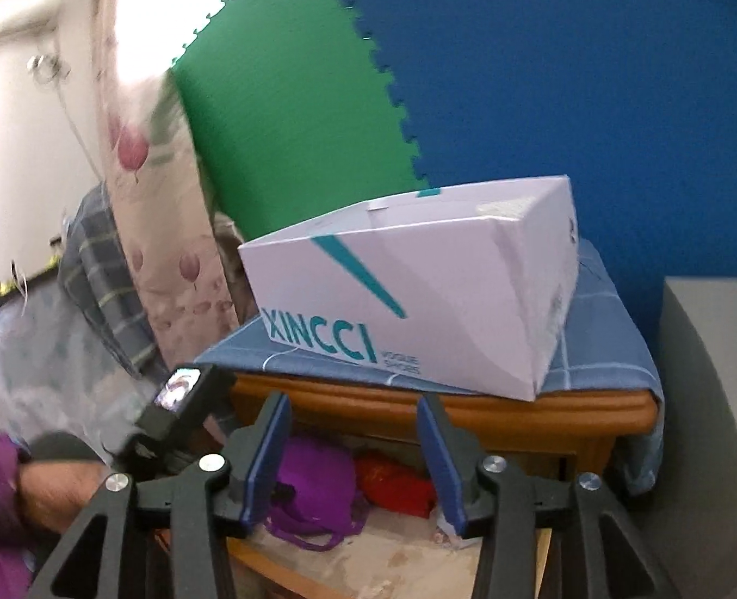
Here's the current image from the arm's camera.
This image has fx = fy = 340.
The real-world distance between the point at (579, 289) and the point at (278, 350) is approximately 0.322 m.
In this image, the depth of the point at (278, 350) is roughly 0.333 m.
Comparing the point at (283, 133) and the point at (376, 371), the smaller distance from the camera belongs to the point at (376, 371).
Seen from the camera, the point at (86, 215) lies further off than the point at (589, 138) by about 0.442 m.
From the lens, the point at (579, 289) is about 0.300 m away.
